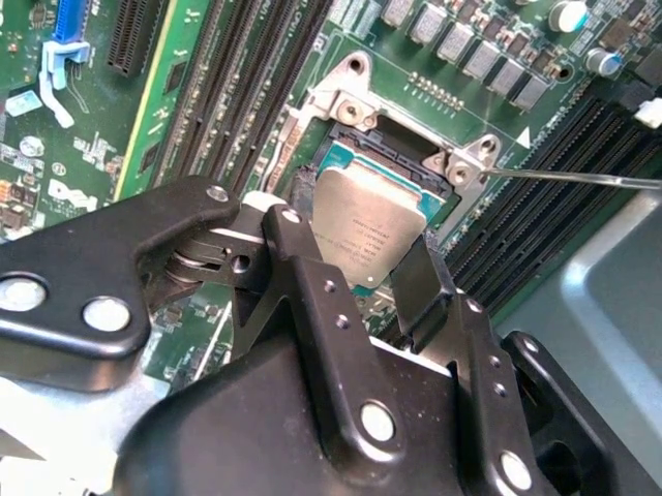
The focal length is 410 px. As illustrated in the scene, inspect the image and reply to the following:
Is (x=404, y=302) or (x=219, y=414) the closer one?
(x=219, y=414)

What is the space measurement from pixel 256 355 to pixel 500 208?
122 mm

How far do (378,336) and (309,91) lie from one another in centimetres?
12.0

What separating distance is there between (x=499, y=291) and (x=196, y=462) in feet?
0.53

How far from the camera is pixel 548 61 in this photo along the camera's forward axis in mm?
133

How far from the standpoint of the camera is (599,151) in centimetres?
14.8

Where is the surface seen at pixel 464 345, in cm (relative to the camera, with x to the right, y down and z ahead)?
(3.2, 2.4, 9.8)

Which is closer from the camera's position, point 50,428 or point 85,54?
point 50,428

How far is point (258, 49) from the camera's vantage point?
0.13 m

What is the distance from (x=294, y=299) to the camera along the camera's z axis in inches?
3.18

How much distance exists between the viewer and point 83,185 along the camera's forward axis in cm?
16.1

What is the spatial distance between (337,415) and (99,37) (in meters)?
0.14

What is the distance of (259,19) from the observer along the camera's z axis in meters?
0.13

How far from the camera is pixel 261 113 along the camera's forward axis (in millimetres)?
142

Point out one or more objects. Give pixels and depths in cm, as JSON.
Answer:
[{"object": "thin locking lever", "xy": [579, 177], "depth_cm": 11.1}, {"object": "cpu", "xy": [374, 228], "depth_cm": 14.8}]

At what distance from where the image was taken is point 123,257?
0.232ft

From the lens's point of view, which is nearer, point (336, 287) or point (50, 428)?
point (50, 428)

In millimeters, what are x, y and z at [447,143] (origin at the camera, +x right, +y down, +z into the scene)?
(42, -36, 145)
